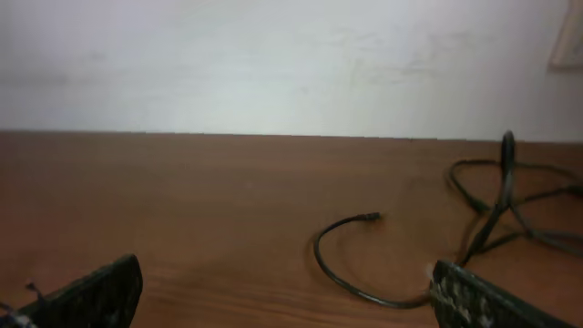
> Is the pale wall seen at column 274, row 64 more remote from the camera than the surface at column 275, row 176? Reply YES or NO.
YES.
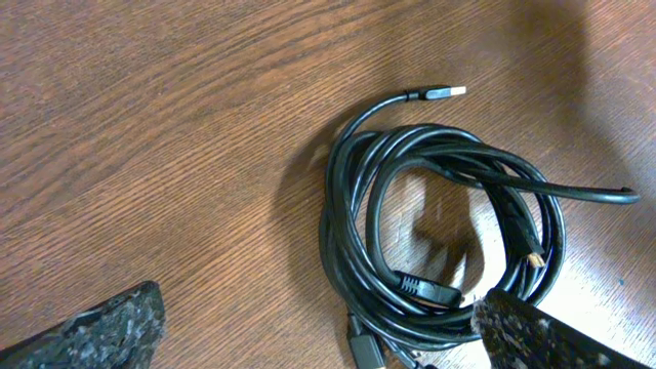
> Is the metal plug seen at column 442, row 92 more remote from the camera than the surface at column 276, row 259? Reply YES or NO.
YES.
